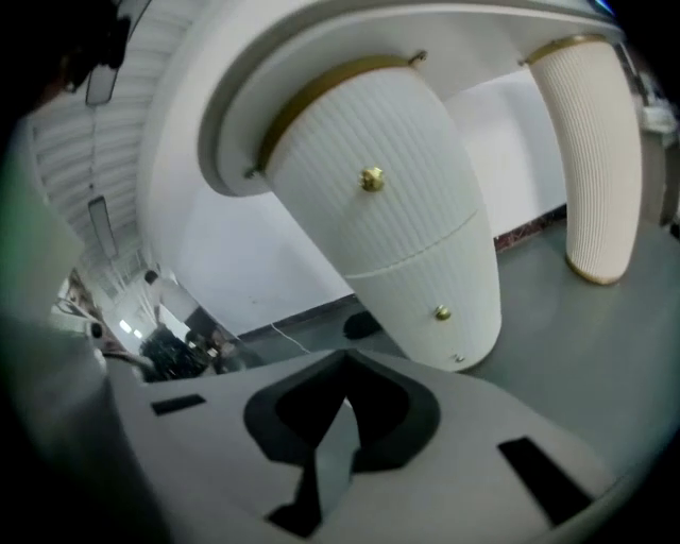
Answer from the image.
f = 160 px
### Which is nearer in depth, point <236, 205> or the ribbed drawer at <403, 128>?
the ribbed drawer at <403, 128>

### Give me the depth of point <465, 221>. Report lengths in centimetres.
19.2 cm

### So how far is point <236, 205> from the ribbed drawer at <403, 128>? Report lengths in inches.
41.4 in

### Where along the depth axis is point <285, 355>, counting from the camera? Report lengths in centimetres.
118.9 cm

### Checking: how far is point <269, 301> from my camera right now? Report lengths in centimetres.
134.2 cm

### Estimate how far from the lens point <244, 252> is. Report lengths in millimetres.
1057 mm

